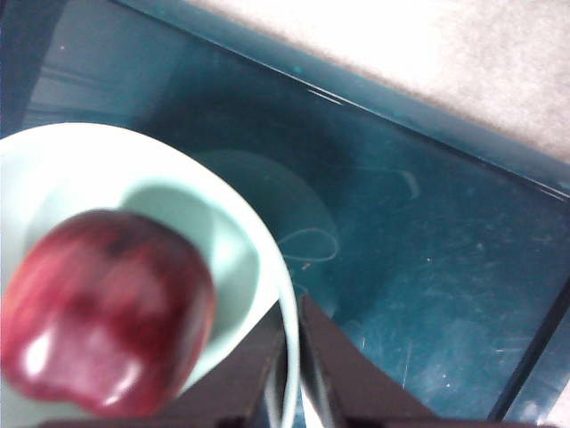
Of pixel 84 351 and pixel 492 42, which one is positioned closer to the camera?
pixel 84 351

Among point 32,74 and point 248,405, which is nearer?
point 248,405

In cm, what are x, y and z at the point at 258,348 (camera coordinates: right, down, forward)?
(-0.7, 3.0, 8.9)

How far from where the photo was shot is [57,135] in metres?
0.109

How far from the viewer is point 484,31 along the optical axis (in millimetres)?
137

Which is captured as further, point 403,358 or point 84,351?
point 403,358

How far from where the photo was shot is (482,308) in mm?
142

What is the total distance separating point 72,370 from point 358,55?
0.132m

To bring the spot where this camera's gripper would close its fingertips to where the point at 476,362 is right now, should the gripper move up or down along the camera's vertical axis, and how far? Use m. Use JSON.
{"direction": "down", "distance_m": 0.023}

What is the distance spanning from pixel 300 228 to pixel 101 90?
0.319 feet

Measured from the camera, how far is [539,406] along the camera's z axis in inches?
5.53

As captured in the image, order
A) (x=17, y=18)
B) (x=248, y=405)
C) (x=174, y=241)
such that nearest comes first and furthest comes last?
(x=248, y=405)
(x=174, y=241)
(x=17, y=18)

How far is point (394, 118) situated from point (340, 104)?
0.020 metres

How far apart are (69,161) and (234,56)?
0.225ft

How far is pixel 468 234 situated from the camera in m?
0.140

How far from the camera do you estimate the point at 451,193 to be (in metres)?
0.140

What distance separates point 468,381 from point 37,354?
0.137 m

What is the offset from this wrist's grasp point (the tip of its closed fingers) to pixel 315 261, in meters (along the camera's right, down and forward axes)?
(0.008, -0.011, 0.028)

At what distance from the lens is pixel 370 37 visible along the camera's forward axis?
14.4 cm

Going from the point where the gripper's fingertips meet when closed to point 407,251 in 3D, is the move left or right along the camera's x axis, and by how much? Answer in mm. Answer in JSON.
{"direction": "right", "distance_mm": 41}

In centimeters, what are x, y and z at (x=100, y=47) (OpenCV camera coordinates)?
(-7.6, -6.6, 16.0)

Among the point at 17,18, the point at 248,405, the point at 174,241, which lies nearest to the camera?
the point at 248,405

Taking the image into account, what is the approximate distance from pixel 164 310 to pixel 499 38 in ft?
0.455

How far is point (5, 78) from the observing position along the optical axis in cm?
16.9

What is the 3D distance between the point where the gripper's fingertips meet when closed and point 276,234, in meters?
0.037

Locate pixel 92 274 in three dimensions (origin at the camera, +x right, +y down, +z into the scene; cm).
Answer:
(-5.5, 1.7, 11.2)

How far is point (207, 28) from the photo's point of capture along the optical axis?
14.9 cm
